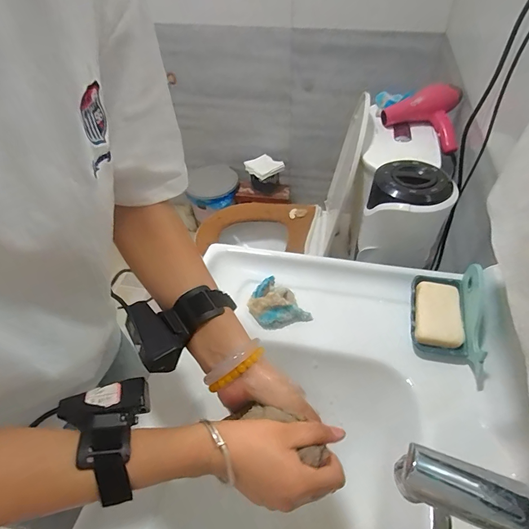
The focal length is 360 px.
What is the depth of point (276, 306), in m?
0.53
